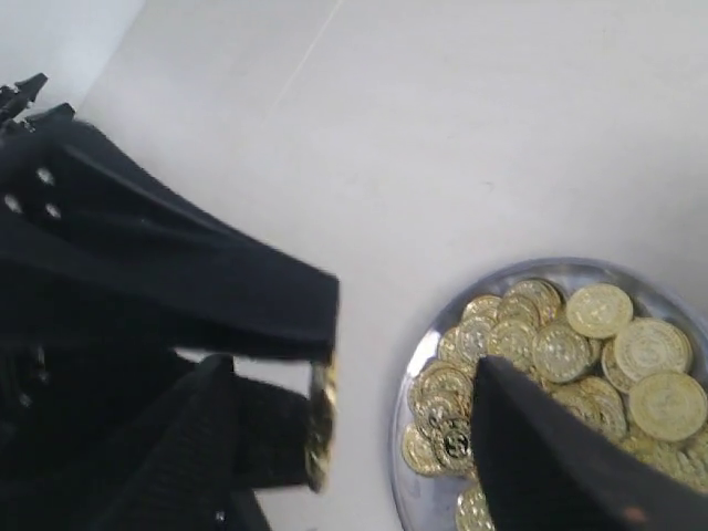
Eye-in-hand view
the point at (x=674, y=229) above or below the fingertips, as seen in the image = above
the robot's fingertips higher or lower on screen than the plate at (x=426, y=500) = higher
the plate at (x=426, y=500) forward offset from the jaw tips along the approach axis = 6.2 inches
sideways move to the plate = 1.9 inches right
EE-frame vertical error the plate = 7.5 inches down
